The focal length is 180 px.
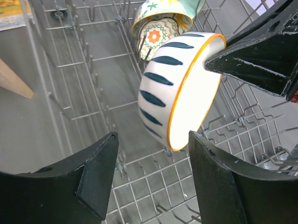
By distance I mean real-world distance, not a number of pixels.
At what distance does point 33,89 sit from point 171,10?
30.4 cm

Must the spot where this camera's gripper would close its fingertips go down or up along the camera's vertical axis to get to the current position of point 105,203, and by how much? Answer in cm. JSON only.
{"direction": "down", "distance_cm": 3.9}

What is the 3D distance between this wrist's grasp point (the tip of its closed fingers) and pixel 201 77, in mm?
102

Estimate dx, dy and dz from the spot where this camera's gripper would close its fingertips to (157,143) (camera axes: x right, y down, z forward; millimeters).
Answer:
(12, 48, 238)

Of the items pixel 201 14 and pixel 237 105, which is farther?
pixel 201 14

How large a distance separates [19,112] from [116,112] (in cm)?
18.5

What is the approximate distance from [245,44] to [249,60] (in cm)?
1.7

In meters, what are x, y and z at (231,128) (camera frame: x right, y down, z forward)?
(0.191, 0.038, 0.429)

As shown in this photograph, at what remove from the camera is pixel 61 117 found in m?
0.36

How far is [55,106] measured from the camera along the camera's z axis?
0.36m

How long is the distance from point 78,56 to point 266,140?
0.49 meters

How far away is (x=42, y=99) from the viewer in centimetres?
36.2

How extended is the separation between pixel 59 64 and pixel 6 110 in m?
0.13

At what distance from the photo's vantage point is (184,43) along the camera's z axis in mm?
134

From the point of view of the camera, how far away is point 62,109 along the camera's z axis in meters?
0.36

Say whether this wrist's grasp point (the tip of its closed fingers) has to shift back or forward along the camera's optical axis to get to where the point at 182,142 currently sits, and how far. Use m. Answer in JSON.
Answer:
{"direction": "forward", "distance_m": 0.044}

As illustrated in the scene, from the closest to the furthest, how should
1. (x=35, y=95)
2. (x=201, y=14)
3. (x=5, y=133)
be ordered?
(x=5, y=133)
(x=35, y=95)
(x=201, y=14)

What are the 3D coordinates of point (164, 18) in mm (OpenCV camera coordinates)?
(24, -179, 344)

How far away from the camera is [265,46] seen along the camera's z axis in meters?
0.14

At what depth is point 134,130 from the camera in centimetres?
38.5

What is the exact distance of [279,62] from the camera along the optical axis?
14.9cm

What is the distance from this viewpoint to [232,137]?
1.343 feet

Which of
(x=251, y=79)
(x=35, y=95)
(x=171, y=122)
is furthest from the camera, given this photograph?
(x=35, y=95)

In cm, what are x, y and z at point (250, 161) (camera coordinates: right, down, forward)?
(22.9, 11.4, 41.7)

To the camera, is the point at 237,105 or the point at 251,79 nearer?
the point at 251,79

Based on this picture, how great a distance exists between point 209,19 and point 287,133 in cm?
37.7

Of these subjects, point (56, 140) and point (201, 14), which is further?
point (201, 14)
